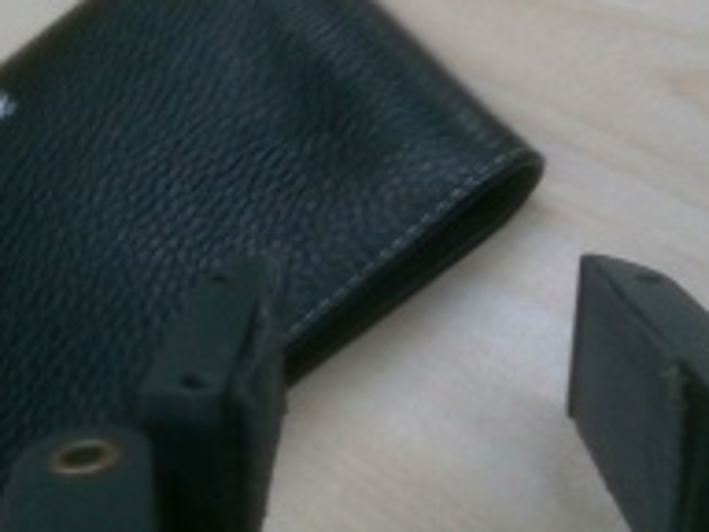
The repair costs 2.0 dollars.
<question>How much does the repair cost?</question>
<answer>2.0 dollars</answer>
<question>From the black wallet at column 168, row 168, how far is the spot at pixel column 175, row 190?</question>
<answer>0.5 centimetres</answer>
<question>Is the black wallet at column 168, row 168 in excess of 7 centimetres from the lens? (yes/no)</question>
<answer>yes</answer>
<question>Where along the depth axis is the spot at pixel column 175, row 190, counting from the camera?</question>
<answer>15.8 centimetres</answer>
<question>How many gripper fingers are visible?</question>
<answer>Two gripper fingers are visible.</answer>
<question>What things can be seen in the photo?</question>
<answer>A dark leather wallet and two dark gripper fingers can be seen above a light wooden surface.</answer>
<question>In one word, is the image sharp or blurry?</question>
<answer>Blurry</answer>
